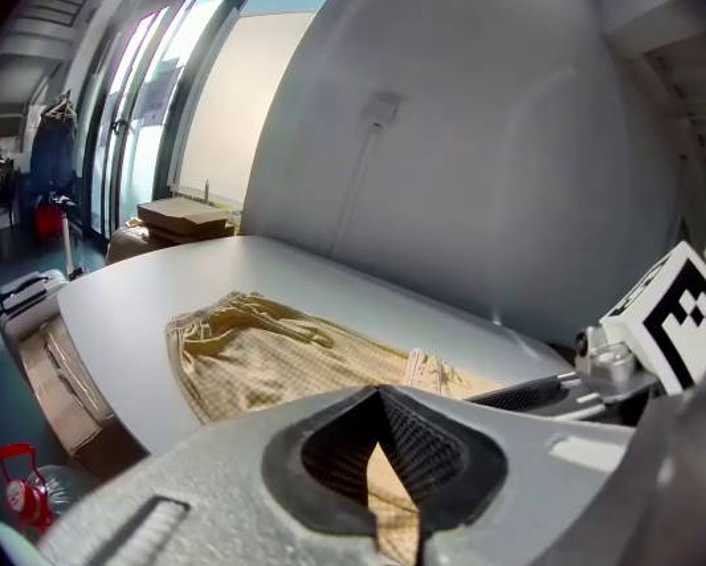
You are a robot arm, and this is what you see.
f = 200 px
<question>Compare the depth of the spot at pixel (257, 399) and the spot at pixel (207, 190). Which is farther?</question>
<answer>The spot at pixel (207, 190).</answer>
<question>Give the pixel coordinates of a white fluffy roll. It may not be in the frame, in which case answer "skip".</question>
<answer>skip</answer>
